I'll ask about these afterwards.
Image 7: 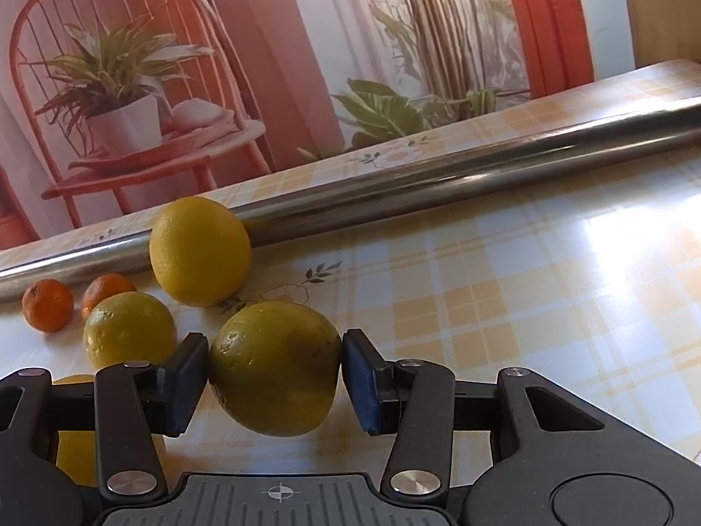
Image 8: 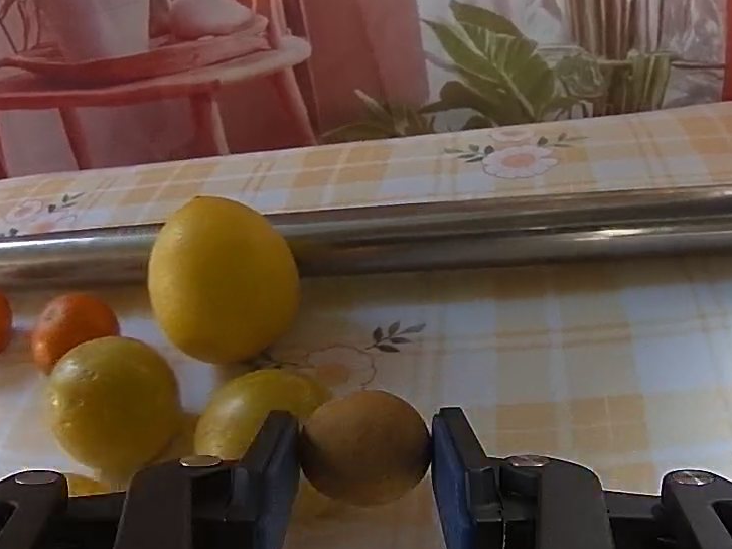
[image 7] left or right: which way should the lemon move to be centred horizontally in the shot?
right
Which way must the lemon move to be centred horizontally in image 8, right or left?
right
